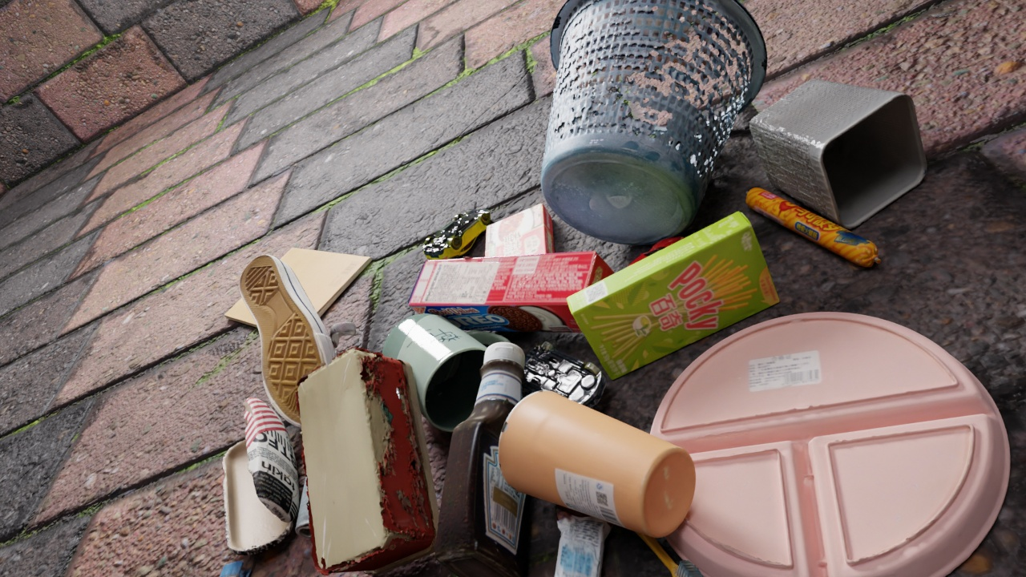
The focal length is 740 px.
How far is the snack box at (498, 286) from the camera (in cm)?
70.2
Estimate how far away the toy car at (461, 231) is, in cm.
90.2
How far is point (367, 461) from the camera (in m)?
0.556
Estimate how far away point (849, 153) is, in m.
0.605
